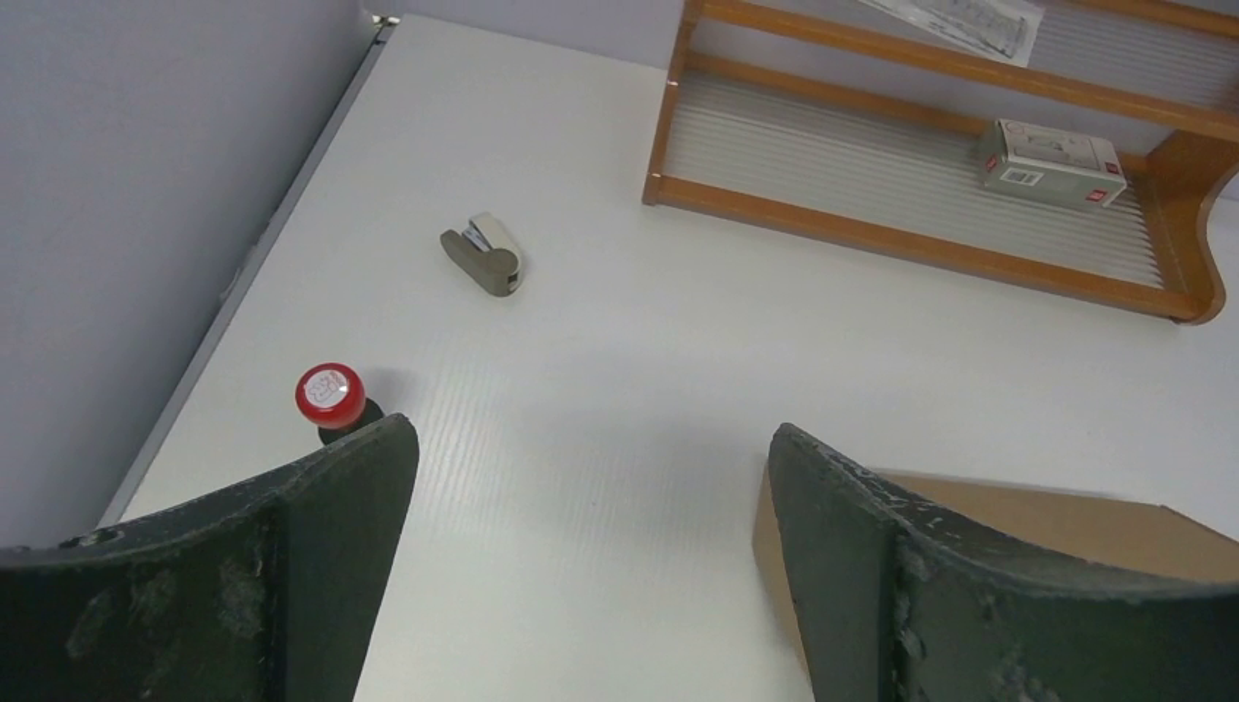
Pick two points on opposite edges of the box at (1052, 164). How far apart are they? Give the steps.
Real span ≈ 6.2 cm
Edges: (1046, 200), (1059, 130)
Span in the image = √((1059 − 1046)² + (200 − 130)²) = 71 px
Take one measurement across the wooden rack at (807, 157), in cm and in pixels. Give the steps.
Real span ≈ 16.1 cm
Edges: (929, 263), (974, 57)
Span in the image = √((974 − 929)² + (263 − 57)²) = 211 px
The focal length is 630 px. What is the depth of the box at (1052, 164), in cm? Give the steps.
Depth = focal length × real span ÷ span in the image = 630 × 6.2 ÷ 71 = 55.0 cm
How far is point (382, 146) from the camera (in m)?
0.534
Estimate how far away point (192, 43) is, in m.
0.411
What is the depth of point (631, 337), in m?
0.474
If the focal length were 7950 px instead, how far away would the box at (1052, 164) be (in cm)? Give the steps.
Depth = focal length × real span ÷ span in the image = 7950 × 6.2 ÷ 71 = 694.2 cm
